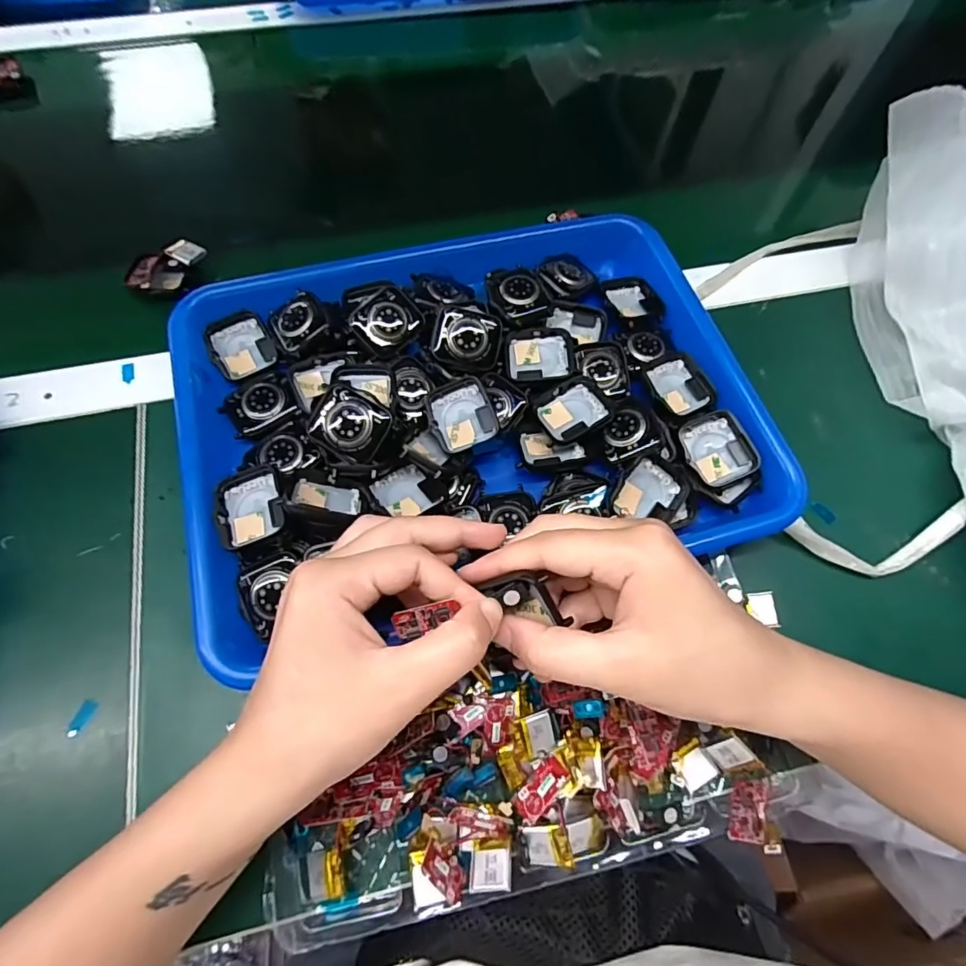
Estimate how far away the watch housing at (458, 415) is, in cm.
29.9
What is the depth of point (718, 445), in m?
0.295
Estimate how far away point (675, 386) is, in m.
0.314
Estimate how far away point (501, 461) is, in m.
0.288
